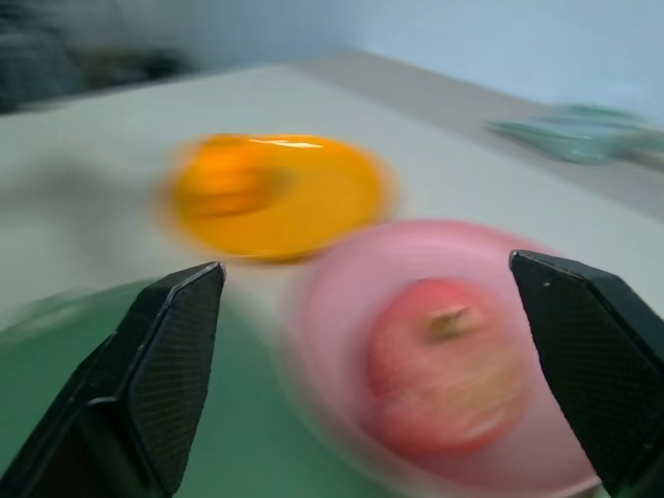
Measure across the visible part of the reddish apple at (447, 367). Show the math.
True span ~ 8.7 cm
Endpoints: (444, 280), (450, 453)
Span in the image = sqrt((450 - 444)**2 + (453 - 280)**2) = 173 px
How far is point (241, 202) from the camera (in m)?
0.347
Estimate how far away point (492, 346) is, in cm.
19.8
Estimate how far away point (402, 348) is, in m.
0.198
